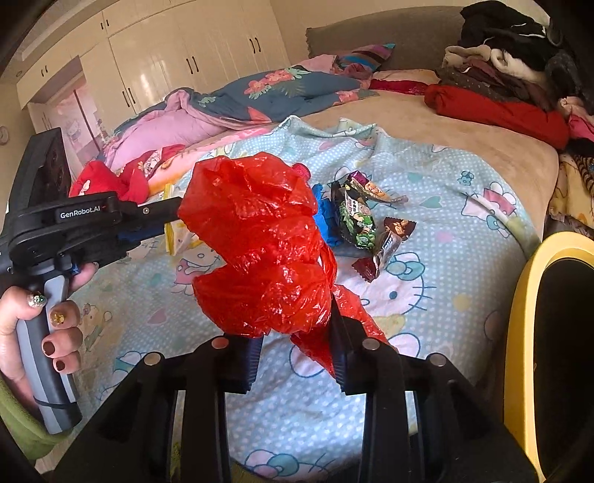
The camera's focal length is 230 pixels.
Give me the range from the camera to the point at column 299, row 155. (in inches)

15.3 in

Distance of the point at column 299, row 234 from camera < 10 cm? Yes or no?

yes

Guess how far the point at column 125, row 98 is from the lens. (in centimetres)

159.1 cm

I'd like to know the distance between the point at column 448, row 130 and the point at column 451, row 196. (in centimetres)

34.9 cm

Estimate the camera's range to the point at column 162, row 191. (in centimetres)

49.2 cm

